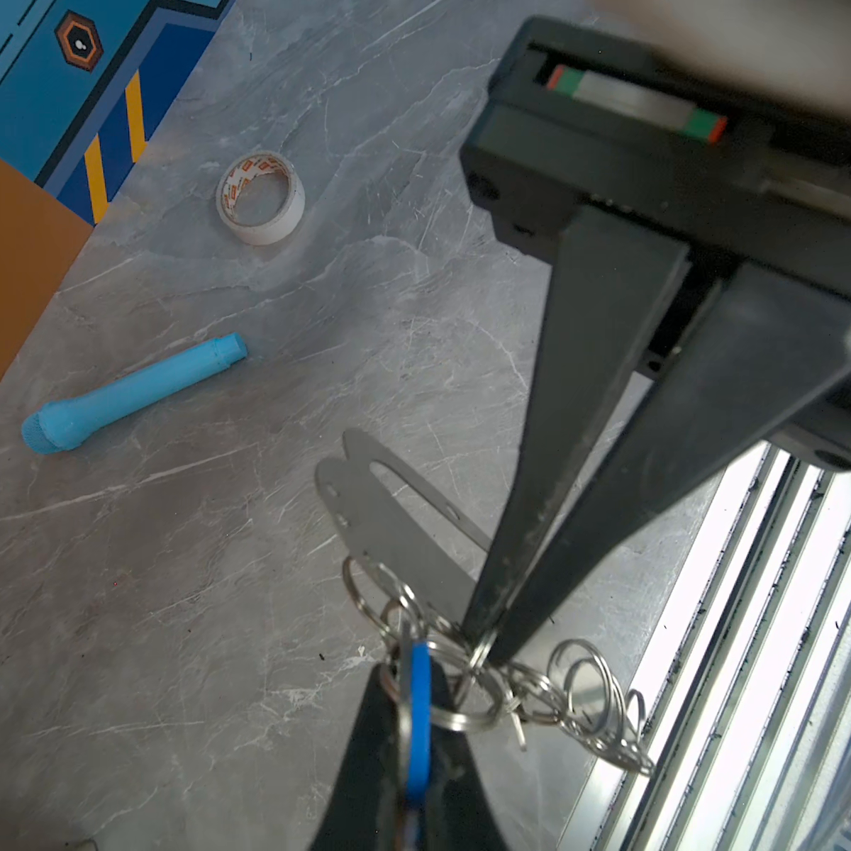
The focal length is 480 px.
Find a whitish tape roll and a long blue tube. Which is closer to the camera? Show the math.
Whitish tape roll: pixel (257, 164), depth ≈ 52.6 cm
Long blue tube: pixel (67, 420), depth ≈ 47.2 cm
Comparison: 47.2 < 52.6
Closer to the camera: long blue tube
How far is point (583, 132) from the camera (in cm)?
8.2
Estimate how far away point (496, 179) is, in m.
0.095
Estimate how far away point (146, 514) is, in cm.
48.0
